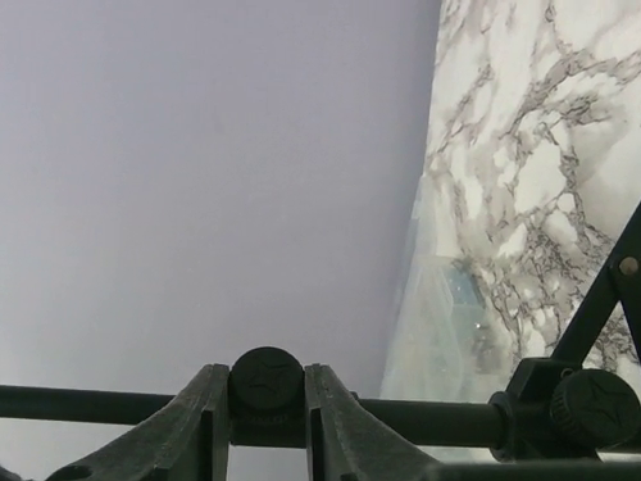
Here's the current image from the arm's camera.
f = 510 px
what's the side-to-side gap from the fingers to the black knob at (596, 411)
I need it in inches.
Should be 3.6 in to the right.
